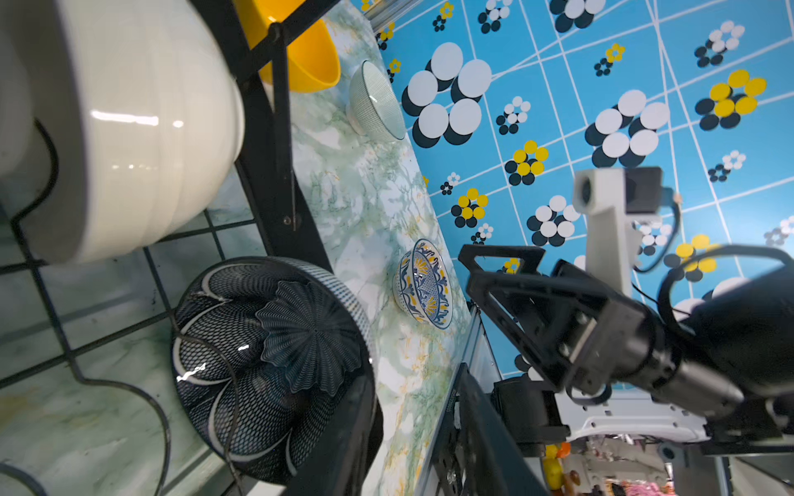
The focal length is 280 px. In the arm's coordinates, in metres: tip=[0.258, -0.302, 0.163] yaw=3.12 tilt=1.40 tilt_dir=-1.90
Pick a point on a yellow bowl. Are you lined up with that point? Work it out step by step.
Yellow bowl: at (312, 48)
Where the gripper would land, going straight down: (173, 435)
Offset right in the picture ≈ -0.062 m (as if seen from straight overhead; perspective puts the point's pixel right of the landing spot)
Offset up in the picture ≈ 0.340 m
Picture right, in the arm's axes = (cos(yaw), sin(yaw)) = (cos(3.12), sin(3.12)) = (-1.000, 0.022)
Picture up, in the arm's axes = (-sin(yaw), cos(yaw)) = (-0.022, -1.000)
Move = offset right × picture right + offset up × picture up = -0.062 × (-1.000, 0.022) + 0.340 × (-0.022, -1.000) = (0.055, -0.341) m
New position = tip + move = (0.258, -0.302) + (0.055, -0.341) = (0.313, -0.643) m
Length of the move = √(0.055² + (-0.341)²) = 0.345 m
Lined up (within 0.02 m)? 0.345 ≥ 0.02, so no
